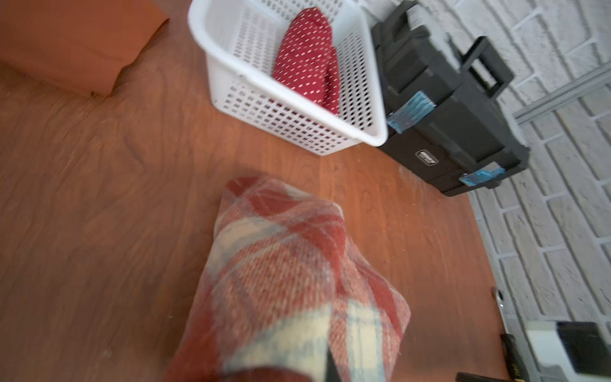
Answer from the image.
Query: How far away does the spot at pixel [163, 50] sit from the point where this was shot, in cm? A rough figure will do. Digits only.
Result: 28
Query: Determine the additional camera distance of the spot at pixel [466, 91] over the spot at pixel [81, 71]. (Unit: cm) A rough figure will do. Digits only.
Result: 14
Query: what is distance of the spot at pixel [165, 128] to the camera
(Unit: cm) A rough figure will do. Digits only.
Result: 25
Query: Estimate the true distance between the spot at pixel [165, 128] and the spot at pixel [356, 171]. (Unit: cm) A rough figure will do. Digits only.
Result: 31
